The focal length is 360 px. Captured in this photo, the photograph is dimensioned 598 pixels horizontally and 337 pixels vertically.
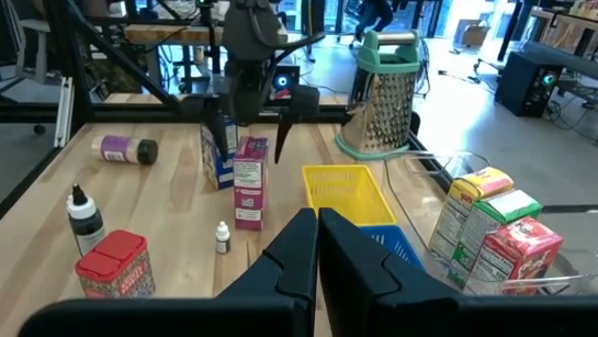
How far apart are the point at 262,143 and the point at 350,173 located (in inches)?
6.80

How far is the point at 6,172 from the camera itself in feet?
6.457

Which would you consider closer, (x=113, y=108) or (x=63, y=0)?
(x=63, y=0)

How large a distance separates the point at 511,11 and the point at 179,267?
424.2 centimetres

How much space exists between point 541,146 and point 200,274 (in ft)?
9.969

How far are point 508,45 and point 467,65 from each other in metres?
0.439

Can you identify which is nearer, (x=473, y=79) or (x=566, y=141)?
(x=566, y=141)

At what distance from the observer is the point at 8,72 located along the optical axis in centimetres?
279.6

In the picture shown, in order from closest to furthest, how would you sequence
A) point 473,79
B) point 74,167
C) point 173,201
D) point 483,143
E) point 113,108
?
1. point 173,201
2. point 74,167
3. point 113,108
4. point 483,143
5. point 473,79

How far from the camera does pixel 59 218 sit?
1.698 feet

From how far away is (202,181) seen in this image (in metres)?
0.630

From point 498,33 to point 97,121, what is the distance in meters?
5.086

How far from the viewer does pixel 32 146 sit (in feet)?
7.335

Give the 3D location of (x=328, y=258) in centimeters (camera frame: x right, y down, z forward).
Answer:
(0.7, 2.2, 8.6)

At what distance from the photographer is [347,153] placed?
75.2cm

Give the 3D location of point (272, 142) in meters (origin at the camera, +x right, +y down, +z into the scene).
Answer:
(-0.058, -0.057, 0.775)

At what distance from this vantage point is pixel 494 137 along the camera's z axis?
280.1 cm

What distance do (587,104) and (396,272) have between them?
398.9 centimetres

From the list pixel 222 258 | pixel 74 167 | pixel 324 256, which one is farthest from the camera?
pixel 74 167

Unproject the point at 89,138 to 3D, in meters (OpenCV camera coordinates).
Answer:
(-0.438, -0.062, 0.730)

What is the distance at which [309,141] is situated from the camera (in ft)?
2.600

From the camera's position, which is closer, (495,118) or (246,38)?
(246,38)

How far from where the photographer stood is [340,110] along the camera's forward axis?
908 mm
